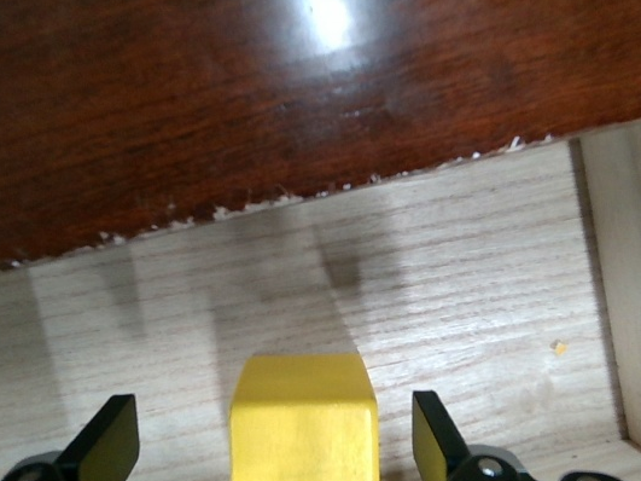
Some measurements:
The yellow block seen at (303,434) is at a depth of 5.9 inches.
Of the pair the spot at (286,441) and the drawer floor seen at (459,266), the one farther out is the drawer floor seen at (459,266).
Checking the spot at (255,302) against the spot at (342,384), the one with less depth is the spot at (342,384).
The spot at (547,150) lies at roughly 7.7 inches from the camera.
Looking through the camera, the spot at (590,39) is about 4.2 inches away.
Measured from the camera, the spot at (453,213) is 7.7 inches away.
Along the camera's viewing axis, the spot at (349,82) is 4.2 inches out.
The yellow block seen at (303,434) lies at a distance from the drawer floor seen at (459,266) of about 3.7 inches.
